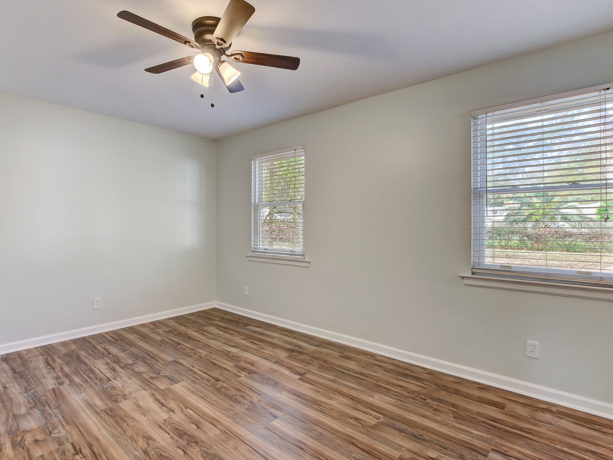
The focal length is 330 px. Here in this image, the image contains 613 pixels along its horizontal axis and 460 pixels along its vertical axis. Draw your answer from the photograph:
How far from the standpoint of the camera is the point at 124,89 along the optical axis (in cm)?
297

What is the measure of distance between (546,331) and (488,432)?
0.88 metres

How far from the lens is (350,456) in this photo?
1.76m

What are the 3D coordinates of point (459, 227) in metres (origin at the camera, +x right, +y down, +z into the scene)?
(1.26, -0.02, 2.75)

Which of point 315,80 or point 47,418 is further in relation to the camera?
point 315,80

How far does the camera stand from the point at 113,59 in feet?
8.00

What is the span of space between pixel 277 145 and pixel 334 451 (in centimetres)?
326

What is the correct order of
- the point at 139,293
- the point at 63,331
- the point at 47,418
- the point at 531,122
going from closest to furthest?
1. the point at 47,418
2. the point at 531,122
3. the point at 63,331
4. the point at 139,293

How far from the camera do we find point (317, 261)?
3693 mm

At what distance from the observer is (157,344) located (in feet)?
10.9

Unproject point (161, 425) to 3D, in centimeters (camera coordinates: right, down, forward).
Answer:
(-90, 120, 199)

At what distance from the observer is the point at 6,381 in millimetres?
2481

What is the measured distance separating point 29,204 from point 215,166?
91.2 inches

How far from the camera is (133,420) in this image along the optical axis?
2.02m

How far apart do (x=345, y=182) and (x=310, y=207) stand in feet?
1.76

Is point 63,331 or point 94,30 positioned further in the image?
point 63,331

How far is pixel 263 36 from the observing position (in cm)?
221

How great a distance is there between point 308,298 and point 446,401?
69.9 inches

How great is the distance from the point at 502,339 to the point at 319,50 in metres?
2.55

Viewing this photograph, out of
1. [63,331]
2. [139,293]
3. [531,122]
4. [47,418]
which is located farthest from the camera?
[139,293]

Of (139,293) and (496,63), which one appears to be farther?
(139,293)

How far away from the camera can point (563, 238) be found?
2364mm

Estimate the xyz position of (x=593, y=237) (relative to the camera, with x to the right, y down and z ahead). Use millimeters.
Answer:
(1904, 51, 2259)
